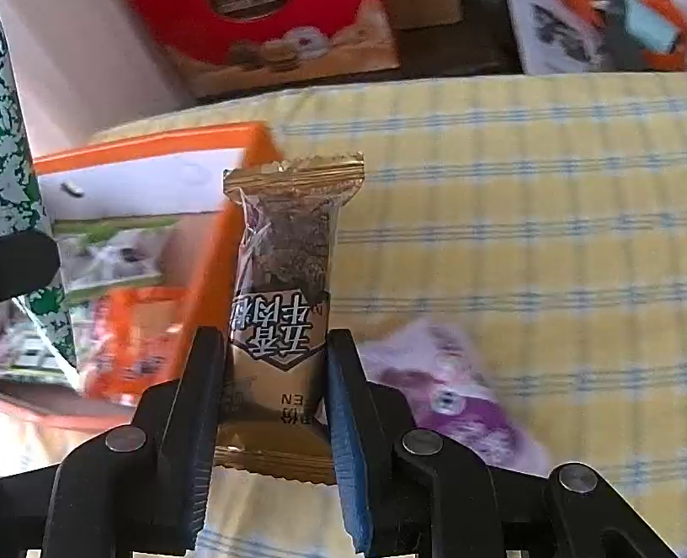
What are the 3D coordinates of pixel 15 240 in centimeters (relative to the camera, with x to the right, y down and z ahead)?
(-9.2, -0.9, 12.5)

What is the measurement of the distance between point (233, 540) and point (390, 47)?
1.972 feet

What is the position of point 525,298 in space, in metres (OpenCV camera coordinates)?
(0.097, 0.012, 0.263)

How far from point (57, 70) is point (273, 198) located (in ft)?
1.479

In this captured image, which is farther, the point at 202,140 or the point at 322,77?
the point at 322,77

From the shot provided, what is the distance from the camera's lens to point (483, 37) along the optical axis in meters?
0.649

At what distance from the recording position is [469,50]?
64.1 centimetres

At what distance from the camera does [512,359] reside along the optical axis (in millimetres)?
248

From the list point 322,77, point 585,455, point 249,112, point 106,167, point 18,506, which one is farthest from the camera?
point 322,77

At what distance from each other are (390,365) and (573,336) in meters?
0.097

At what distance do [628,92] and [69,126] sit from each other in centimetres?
51.2

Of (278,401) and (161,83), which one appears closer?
(278,401)

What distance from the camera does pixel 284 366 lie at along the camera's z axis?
0.110 m

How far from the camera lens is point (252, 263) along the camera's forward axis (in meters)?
0.121

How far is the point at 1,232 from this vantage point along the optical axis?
0.127 meters

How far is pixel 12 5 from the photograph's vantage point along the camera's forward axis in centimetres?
36.7

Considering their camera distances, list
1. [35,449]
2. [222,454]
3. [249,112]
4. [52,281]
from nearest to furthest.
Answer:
[222,454] → [52,281] → [35,449] → [249,112]

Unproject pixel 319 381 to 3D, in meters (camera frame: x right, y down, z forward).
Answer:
(-0.005, 0.023, 0.112)

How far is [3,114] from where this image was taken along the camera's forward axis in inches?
4.41

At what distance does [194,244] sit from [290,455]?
0.256 meters

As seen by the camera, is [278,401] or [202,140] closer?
[278,401]

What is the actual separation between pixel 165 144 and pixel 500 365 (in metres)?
0.232

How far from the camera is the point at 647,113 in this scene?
296 millimetres
